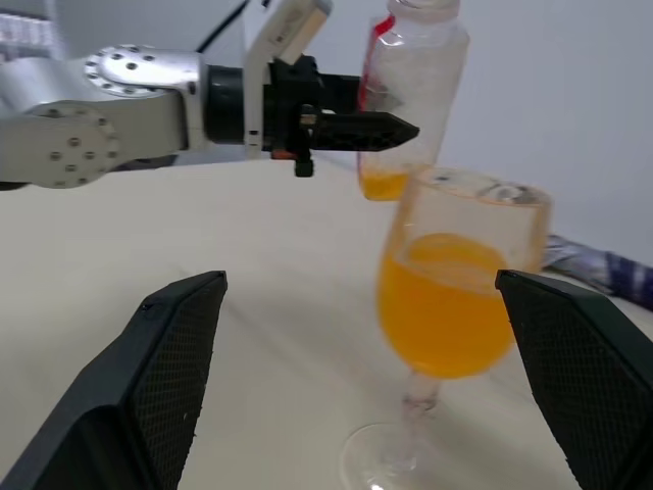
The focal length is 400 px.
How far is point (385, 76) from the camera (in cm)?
26.1
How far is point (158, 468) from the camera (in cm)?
6.4
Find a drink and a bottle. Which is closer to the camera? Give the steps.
Drink: at (424, 326), depth: about 17.8 cm
Bottle: at (418, 46), depth: about 24.9 cm
Compare the depths: 17.8 < 24.9
Closer: drink
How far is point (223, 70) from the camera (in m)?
0.26
